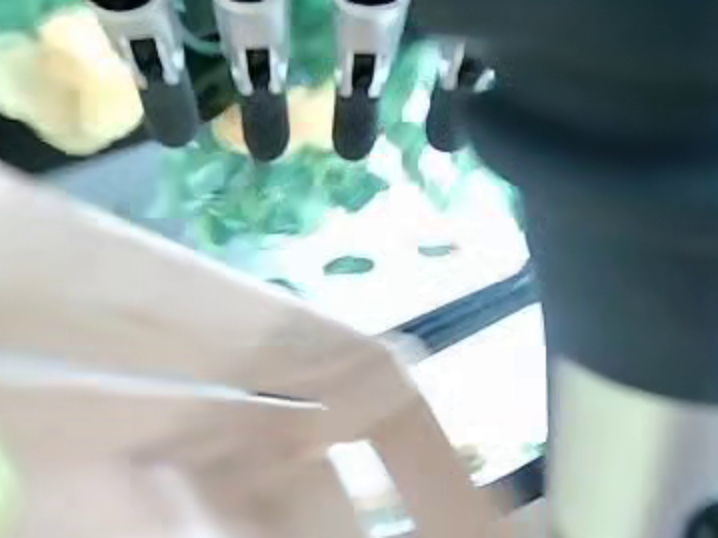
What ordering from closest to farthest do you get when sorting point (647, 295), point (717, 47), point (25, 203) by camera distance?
1. point (717, 47)
2. point (647, 295)
3. point (25, 203)

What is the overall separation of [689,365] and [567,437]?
29 millimetres

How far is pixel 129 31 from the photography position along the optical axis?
0.417ft

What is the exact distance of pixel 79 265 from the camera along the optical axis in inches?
7.13

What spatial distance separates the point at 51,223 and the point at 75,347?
6.0 centimetres

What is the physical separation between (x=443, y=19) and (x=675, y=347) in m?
0.052

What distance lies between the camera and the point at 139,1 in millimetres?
121

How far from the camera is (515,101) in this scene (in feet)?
0.243

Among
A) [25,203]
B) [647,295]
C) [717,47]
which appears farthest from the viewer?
[25,203]

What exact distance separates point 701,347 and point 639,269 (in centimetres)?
1.5

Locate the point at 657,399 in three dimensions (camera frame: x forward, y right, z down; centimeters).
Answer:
(9.2, 4.4, 1.9)

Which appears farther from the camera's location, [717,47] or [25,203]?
[25,203]

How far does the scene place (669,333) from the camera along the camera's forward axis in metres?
0.084

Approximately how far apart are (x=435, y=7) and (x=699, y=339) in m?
0.053

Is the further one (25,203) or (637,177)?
(25,203)

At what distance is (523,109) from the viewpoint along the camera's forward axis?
0.074 meters

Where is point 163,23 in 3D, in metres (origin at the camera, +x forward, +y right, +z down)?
(0.130, -0.039, -0.048)

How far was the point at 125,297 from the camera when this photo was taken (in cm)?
20.5

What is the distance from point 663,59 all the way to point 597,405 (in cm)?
5.7

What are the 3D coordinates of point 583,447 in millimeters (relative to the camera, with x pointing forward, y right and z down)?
(107, 39, 31)

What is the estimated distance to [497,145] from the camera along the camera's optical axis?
0.254 ft

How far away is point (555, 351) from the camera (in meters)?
0.099
